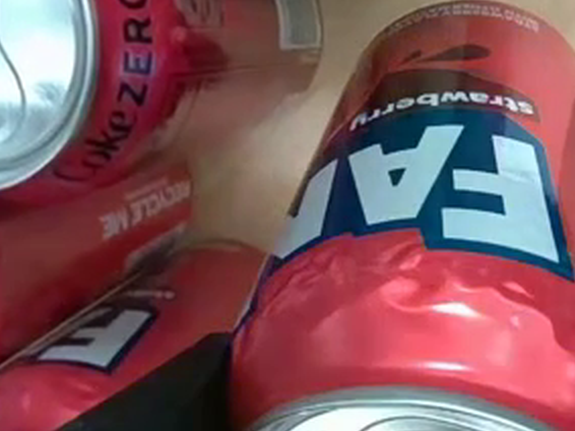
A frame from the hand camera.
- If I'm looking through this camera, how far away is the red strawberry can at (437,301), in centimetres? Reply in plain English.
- Roughly 8.1 centimeters.
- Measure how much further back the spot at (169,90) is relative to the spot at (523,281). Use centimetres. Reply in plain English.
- About 4.3 centimeters further away.
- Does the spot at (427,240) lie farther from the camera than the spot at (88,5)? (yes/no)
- no
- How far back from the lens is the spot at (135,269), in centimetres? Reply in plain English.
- It's roughly 20.6 centimeters from the lens.
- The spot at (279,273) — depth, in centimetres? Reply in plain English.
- The depth is 9.7 centimeters.
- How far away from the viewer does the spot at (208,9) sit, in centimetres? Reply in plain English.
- 13.5 centimeters.
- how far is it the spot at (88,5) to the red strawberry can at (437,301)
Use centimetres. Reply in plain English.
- approx 7.5 centimeters
